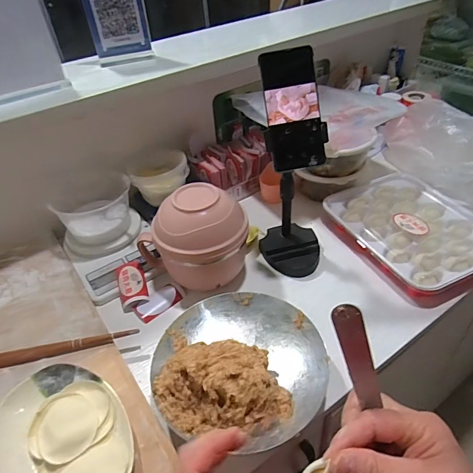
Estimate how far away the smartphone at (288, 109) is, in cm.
53.0
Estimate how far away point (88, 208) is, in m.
0.68
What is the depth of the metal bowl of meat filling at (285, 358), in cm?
50.1
